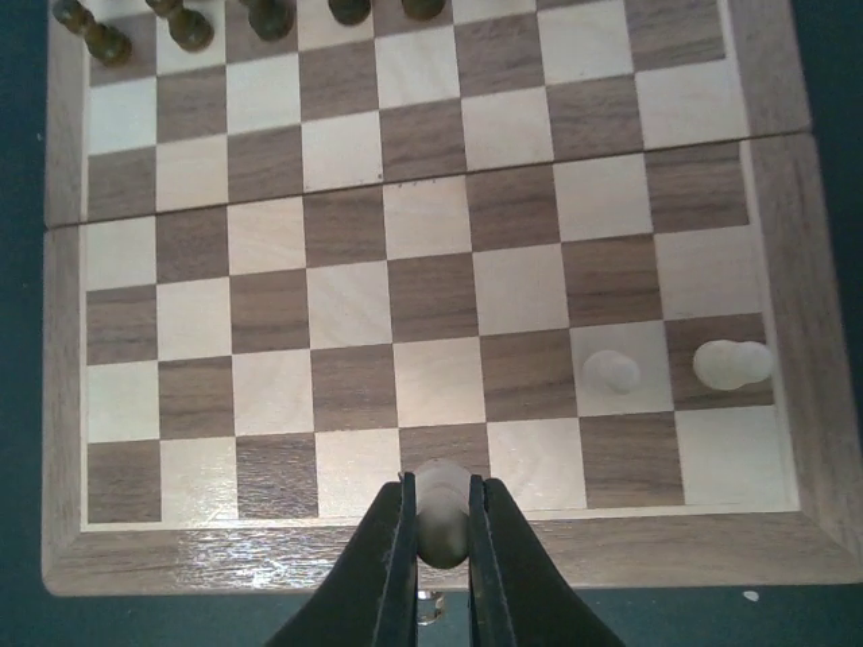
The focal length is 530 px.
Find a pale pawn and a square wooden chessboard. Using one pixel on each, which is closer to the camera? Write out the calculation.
Pale pawn: at (726, 364), depth ≈ 15.2 cm
Square wooden chessboard: at (345, 252), depth ≈ 19.3 cm
Depths: 15.2 < 19.3
Answer: pale pawn
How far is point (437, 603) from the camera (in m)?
0.186
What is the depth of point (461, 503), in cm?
9.7
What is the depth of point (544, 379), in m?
0.178
